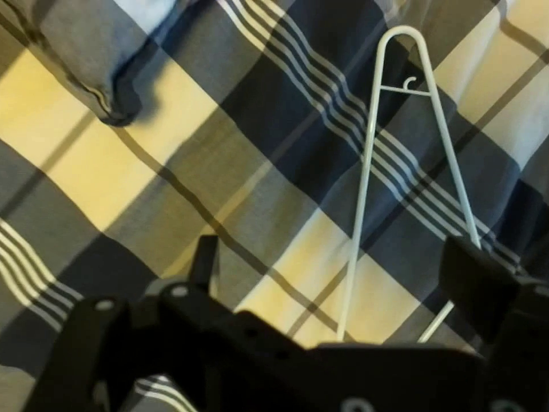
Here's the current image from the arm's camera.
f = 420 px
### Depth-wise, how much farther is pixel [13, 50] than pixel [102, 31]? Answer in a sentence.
Pixel [13, 50] is farther by 6.8 cm.

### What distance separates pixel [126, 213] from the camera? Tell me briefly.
38.0 cm, roughly.

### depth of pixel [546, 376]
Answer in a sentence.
That's 8.1 cm.

